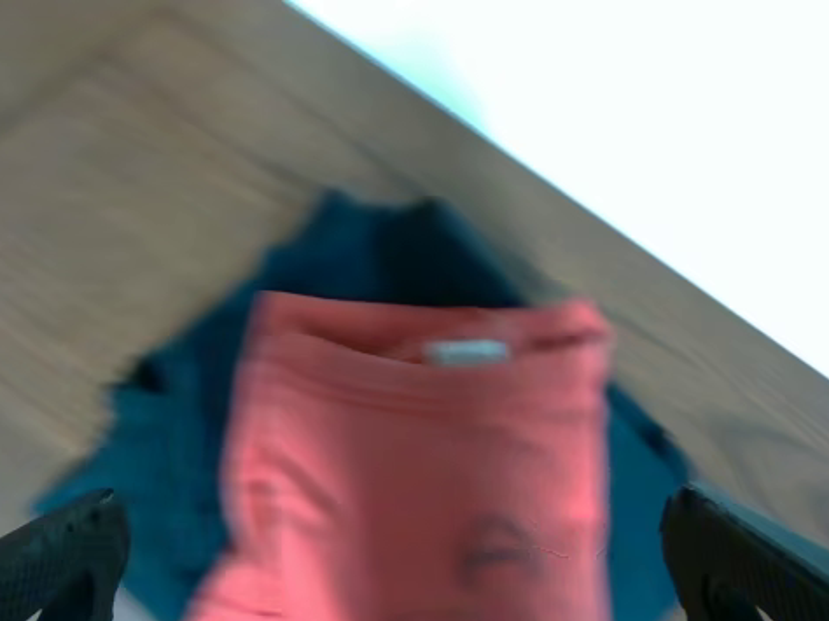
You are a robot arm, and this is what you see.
How far must you still advance to be level with the navy cloth near (371, 254)? Answer in a sentence.

Counting only the direction the gripper points, the navy cloth near (371, 254) is ahead of the jaw tips by 305 mm.

teleop check: sideways distance from claw to the navy cloth near (371, 254)? Answer in a sentence.

The horizontal offset in the image from the tool tip to the navy cloth near (371, 254) is 17 mm left.

